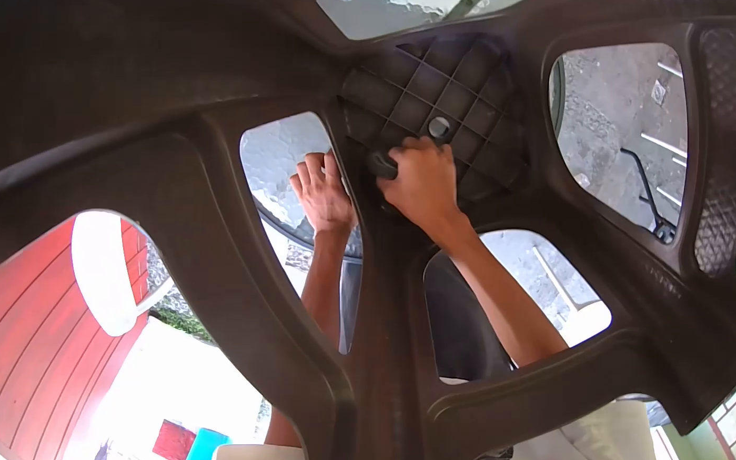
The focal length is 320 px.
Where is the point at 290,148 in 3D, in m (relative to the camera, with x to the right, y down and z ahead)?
(-0.121, -0.125, 0.479)

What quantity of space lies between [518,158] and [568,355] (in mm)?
330

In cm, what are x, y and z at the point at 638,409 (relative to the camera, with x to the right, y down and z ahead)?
(30.9, 21.4, 23.1)

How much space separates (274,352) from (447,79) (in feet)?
1.38

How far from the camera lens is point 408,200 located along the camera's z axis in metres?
0.39

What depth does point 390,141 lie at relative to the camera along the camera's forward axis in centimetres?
48.0

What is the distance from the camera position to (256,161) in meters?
0.49

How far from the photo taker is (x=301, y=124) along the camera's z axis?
1.528 ft

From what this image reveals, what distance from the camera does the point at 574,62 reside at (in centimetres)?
100.2

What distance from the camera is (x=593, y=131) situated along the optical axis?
1131 millimetres

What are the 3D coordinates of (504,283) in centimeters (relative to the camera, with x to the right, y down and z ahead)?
(16.2, 6.5, 35.8)

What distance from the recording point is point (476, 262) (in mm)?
362

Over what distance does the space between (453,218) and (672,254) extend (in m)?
0.26

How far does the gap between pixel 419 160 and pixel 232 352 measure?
301mm

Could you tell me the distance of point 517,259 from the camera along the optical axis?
1.42 metres

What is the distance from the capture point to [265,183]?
511 mm
